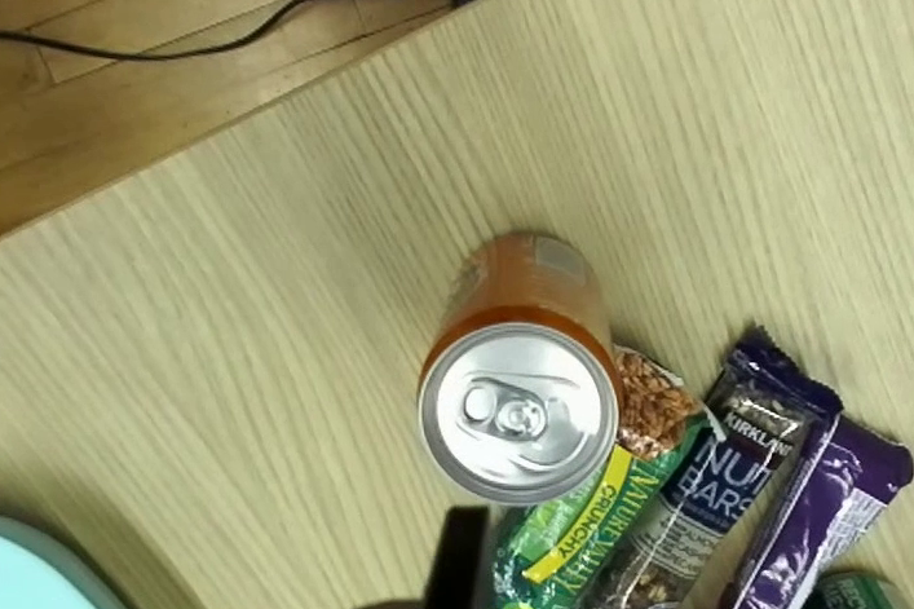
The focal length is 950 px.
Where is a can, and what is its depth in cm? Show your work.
Pixel: (516, 395)
Endpoints: (423, 369), (614, 369)
Span in pixels = 614 - 423 = 191 px
Physical span ≈ 5.1 cm
Distance from the camera = focal length * physical span / span in pixels = 950 * 5.1 / 191 = 25.4 cm
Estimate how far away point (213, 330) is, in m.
0.350
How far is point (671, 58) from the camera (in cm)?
31.3
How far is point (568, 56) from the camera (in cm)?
31.2
